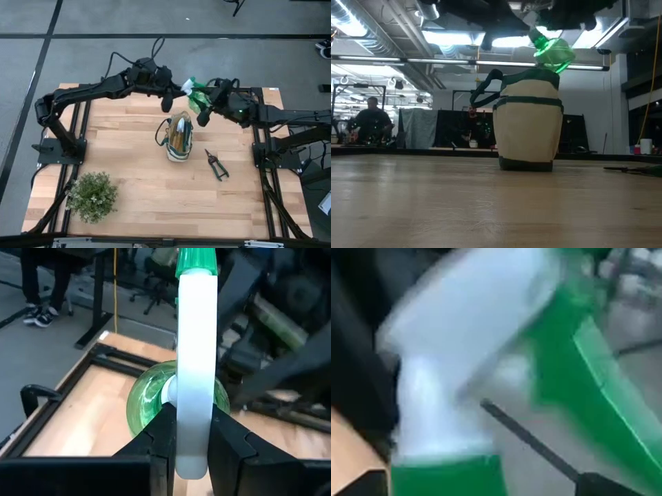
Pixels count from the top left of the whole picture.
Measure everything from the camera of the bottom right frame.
[INFO] the surface at x=596, y=387 depth value: 0.117 m.
[INFO] deeper of the surface at x=623, y=296 and the surface at x=594, y=419: The surface at x=623, y=296.
[INFO] dist the surface at x=594, y=419 to the surface at x=596, y=387: 0.008 m.
[INFO] camera depth of the surface at x=524, y=299: 0.114 m.
